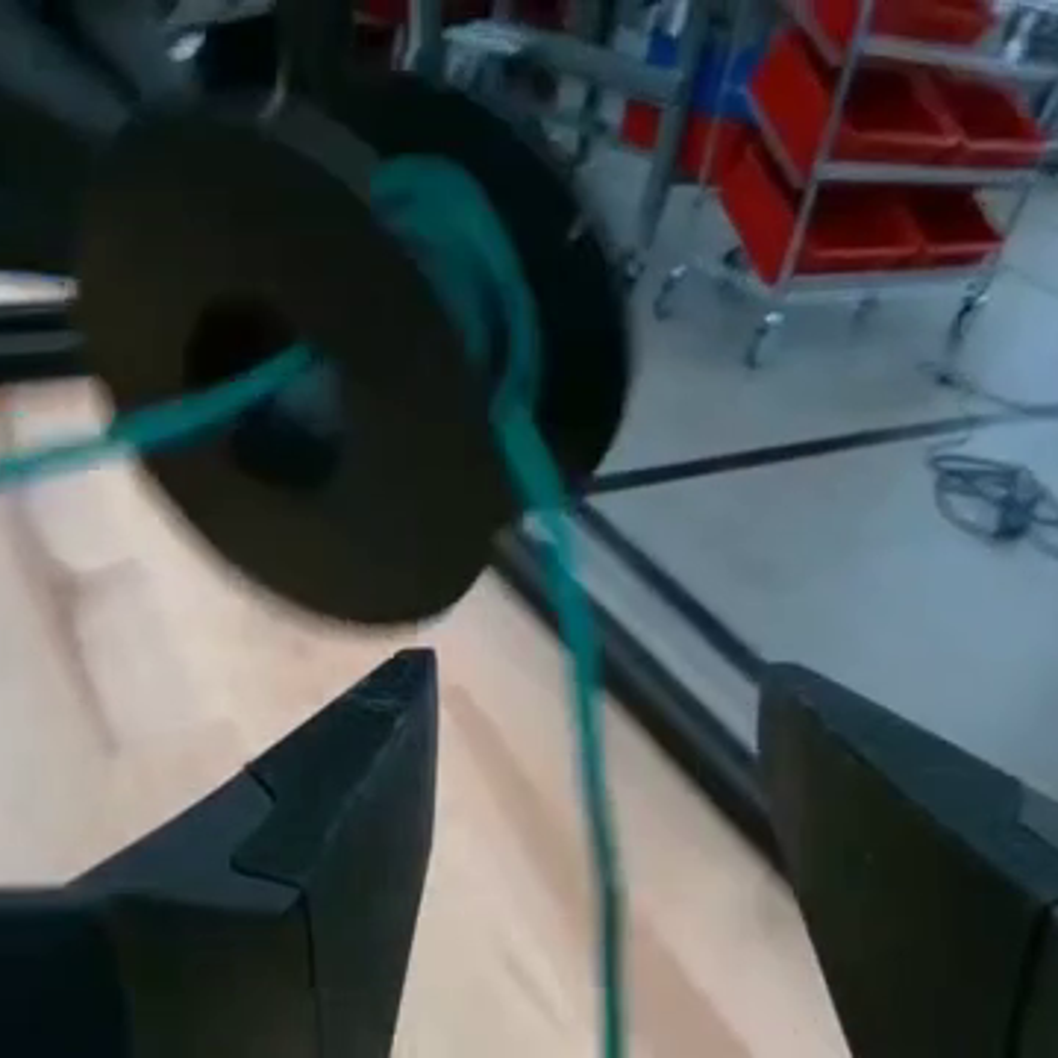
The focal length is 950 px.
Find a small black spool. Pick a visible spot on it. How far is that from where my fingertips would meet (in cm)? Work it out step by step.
Where the fingertips would meet: at (609, 696), depth ≈ 10.9 cm
Small black spool: at (351, 495), depth ≈ 11.5 cm
Ahead = object depth - fingertip depth = 11.5 - 10.9 = 0.6 cm
Right of the fingertips ≈ -3.1 cm
Down from the fingertips ≈ -2.3 cm
Distance = √(ahead² + right² + down²) = √(0.6² + (-3.1)² + (-2.3)²) = 3.9 cm
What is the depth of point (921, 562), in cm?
208.7
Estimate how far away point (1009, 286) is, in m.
4.205
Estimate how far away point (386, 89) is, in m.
0.122
